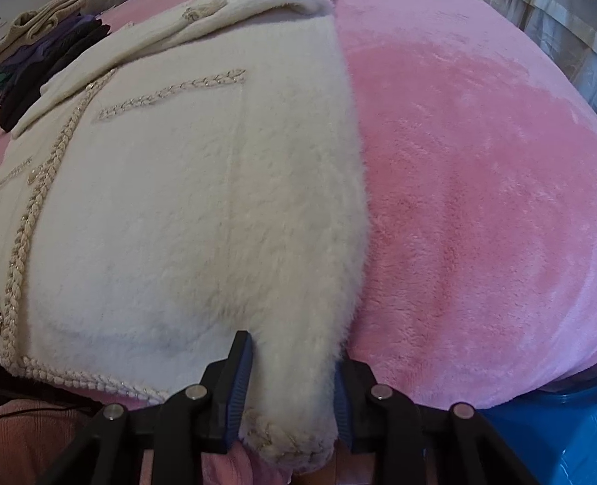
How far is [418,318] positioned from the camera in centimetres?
10.2

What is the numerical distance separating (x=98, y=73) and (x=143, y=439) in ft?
1.289

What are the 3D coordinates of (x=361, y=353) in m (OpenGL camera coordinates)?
(0.025, -0.042, -0.100)

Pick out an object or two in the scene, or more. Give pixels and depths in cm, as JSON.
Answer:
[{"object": "pink bed", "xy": [492, 188], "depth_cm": 11.4}]

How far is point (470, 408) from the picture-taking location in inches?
2.43

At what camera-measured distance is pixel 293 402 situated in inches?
3.51

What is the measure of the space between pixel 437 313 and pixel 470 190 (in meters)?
0.062

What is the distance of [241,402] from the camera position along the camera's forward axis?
8.1 centimetres

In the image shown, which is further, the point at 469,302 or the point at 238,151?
the point at 238,151

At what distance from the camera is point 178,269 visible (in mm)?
119

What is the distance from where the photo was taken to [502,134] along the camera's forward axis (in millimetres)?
124

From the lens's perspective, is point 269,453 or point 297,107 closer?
point 269,453

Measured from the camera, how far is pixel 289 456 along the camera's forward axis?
0.081 m

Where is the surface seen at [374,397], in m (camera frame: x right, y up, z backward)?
(0.023, -0.045, -0.072)

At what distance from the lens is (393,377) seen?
98 millimetres

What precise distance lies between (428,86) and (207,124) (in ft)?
0.457

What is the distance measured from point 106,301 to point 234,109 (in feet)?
0.425

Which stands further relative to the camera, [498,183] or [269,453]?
[498,183]
